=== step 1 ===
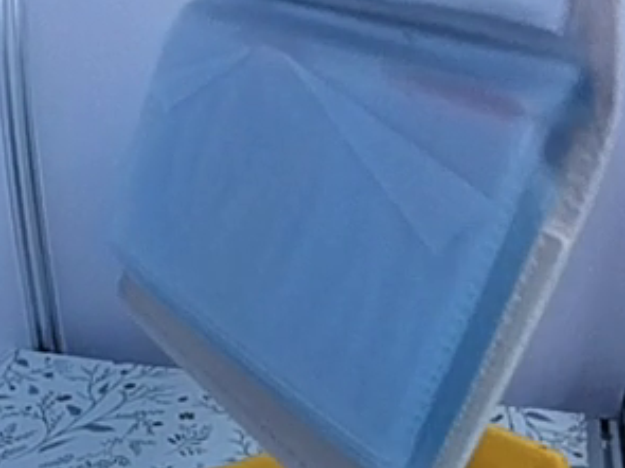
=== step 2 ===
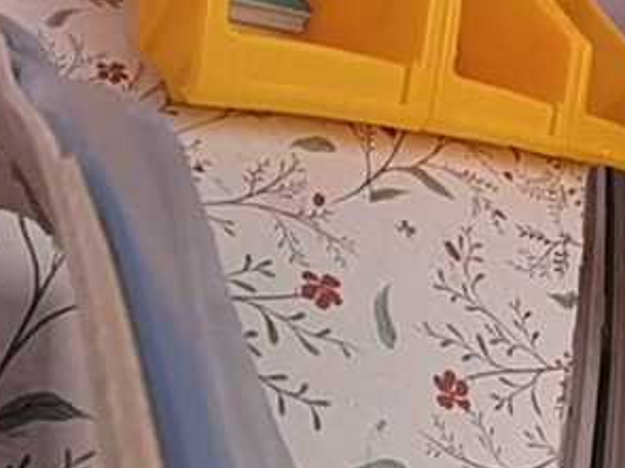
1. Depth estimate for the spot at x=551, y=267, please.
0.369 meters
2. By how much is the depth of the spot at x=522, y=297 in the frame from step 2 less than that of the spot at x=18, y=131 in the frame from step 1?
0.534 meters
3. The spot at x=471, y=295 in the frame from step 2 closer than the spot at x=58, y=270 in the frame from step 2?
No
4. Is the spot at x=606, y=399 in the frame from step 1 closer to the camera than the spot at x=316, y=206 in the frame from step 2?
No
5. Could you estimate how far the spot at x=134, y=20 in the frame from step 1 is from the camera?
0.800 meters
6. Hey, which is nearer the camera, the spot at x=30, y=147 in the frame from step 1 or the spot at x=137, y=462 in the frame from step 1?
The spot at x=137, y=462 in the frame from step 1
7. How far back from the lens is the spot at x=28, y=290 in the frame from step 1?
0.908 meters
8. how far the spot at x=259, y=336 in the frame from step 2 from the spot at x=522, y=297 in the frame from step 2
0.153 meters
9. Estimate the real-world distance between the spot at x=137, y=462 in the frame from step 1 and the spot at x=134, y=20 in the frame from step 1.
0.496 meters
